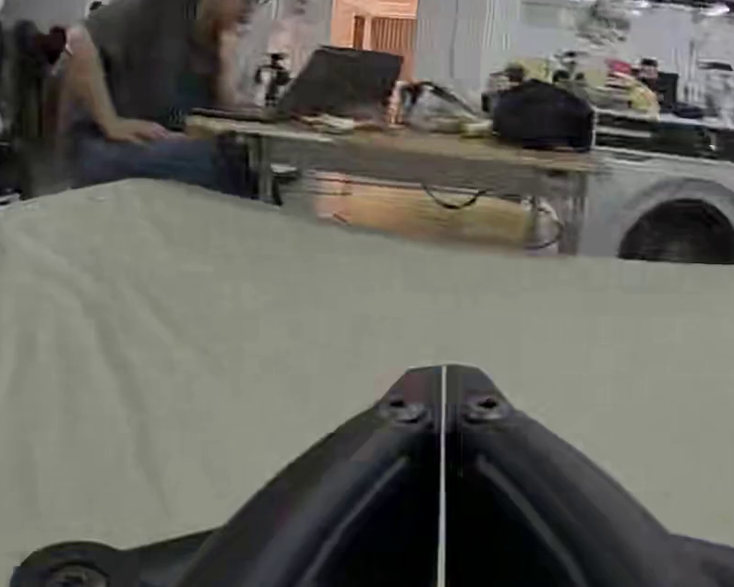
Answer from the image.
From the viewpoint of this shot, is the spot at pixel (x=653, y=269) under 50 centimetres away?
No
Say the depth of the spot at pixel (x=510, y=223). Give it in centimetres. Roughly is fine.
About 158 centimetres
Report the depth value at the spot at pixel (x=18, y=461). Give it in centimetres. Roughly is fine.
About 34 centimetres
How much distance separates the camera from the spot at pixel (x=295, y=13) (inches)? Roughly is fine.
About 221 inches
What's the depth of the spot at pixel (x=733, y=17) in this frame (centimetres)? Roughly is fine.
About 572 centimetres
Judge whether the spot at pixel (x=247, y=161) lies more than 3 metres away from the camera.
No
